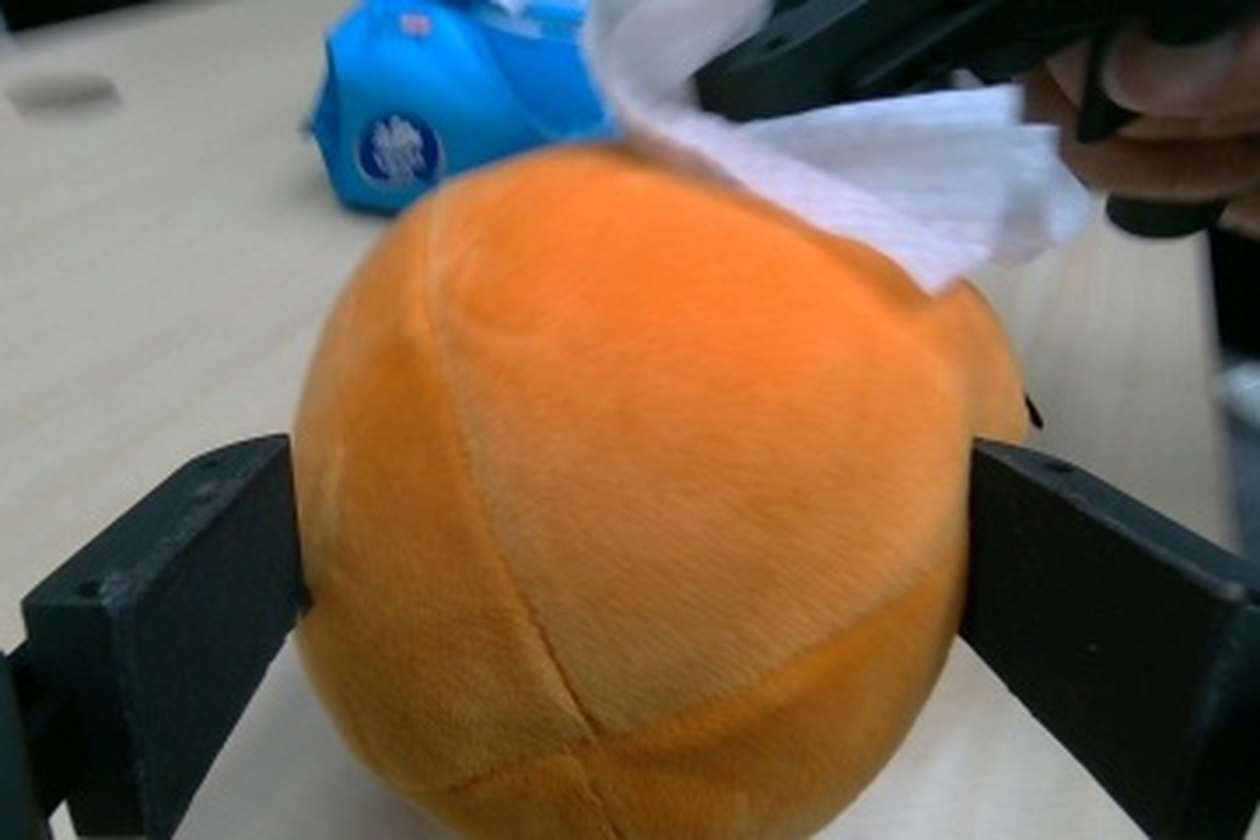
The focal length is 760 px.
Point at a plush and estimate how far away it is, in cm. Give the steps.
Location: (649, 400)
Opposite edges: (303, 403), (951, 640)
Size in the image = sqrt((951 - 303)^2 + (640 - 403)^2) = 690 px
True size ≈ 8.0 cm
Distance = focal length * true size / size in the image = 760 * 8.0 / 690 = 8.8 cm
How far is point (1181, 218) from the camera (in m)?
0.178
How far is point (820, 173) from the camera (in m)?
0.109
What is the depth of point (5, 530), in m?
0.193
